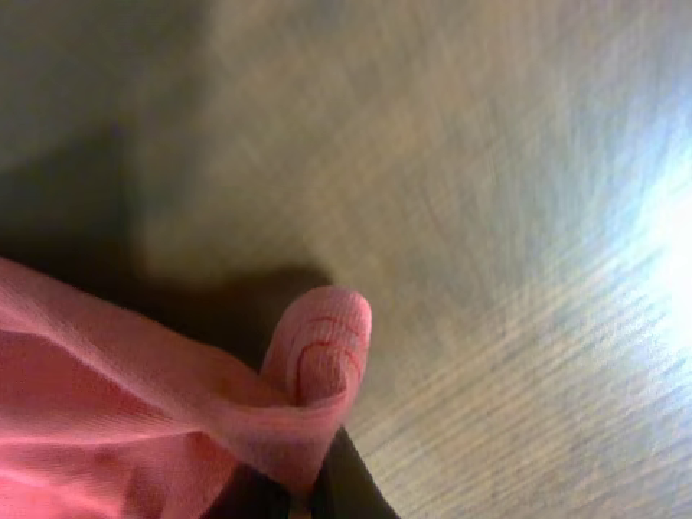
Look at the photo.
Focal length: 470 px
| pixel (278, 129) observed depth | 94 millimetres. |
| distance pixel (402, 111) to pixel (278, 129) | 25 millimetres. |
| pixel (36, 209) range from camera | 106 millimetres. |
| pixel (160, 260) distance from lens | 105 millimetres. |
